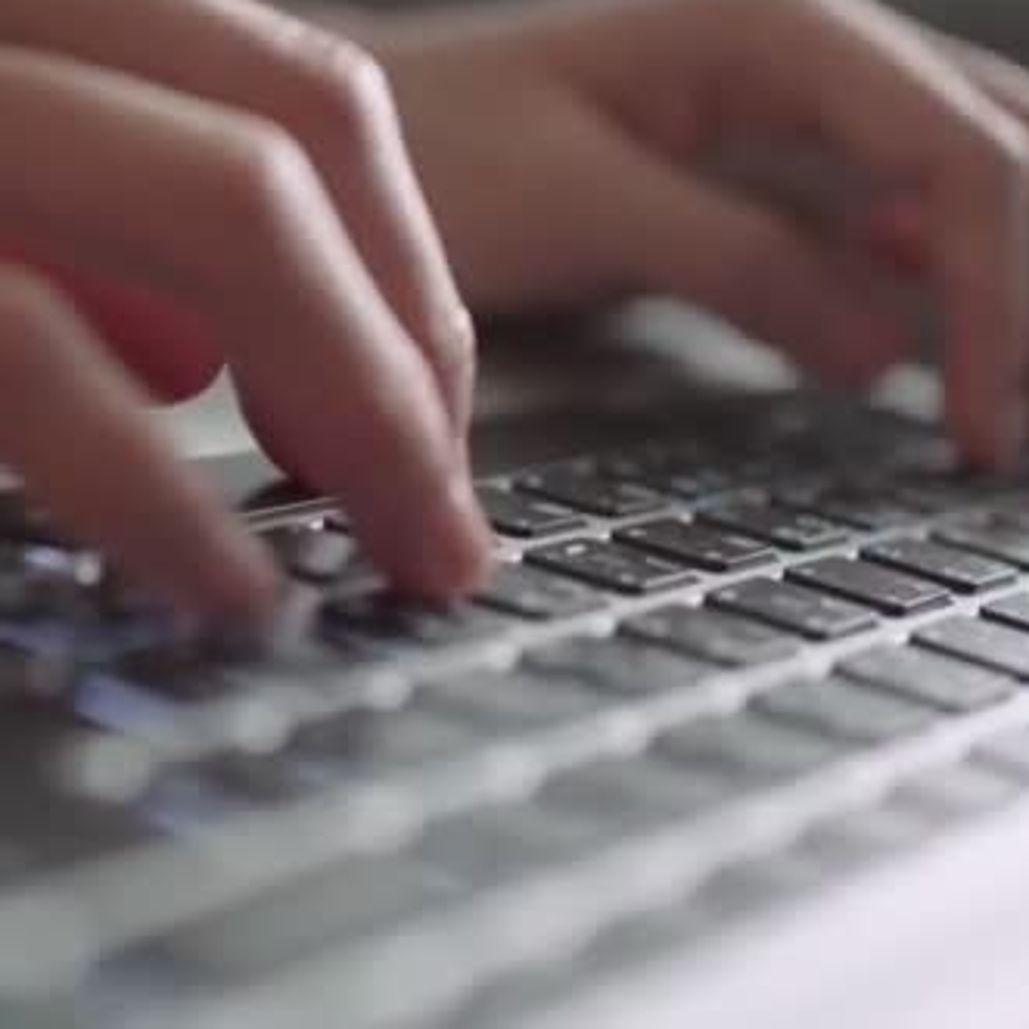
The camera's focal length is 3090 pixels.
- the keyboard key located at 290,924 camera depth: 18 cm
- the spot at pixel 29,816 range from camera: 19 cm
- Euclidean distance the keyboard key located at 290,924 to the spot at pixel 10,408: 6 cm
